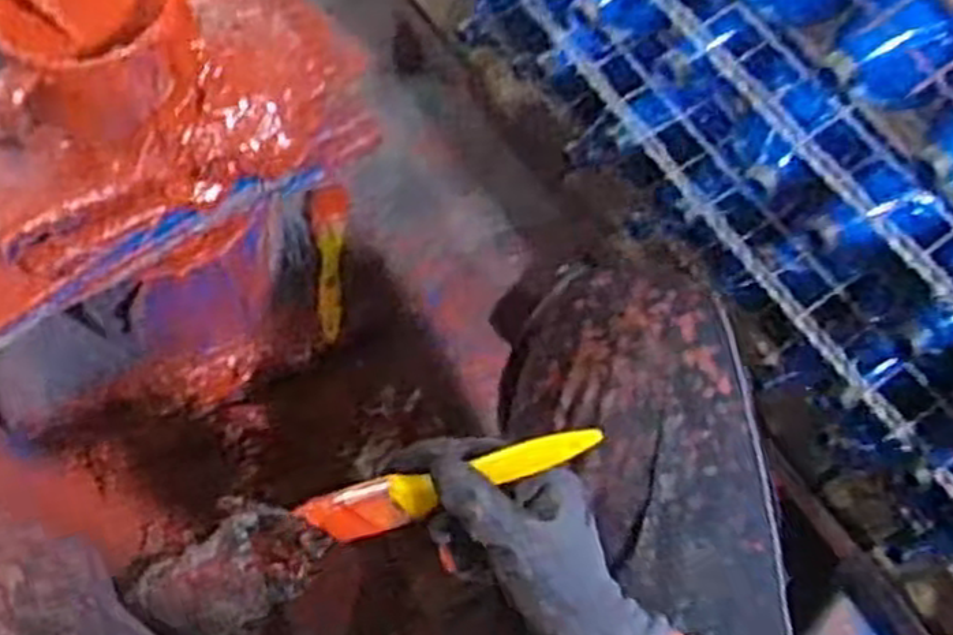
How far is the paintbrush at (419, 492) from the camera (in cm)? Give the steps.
Opposite edges: (307, 524), (603, 440)
Physical size parallel to the image plane ~ 16.7 cm
Size in the image = sqrt((603 - 307)**2 + (524 - 440)**2) = 308 px
Focal length ~ 990 px
Distance = focal length * physical size / size in the image = 990 * 16.7 / 308 = 53.7 cm
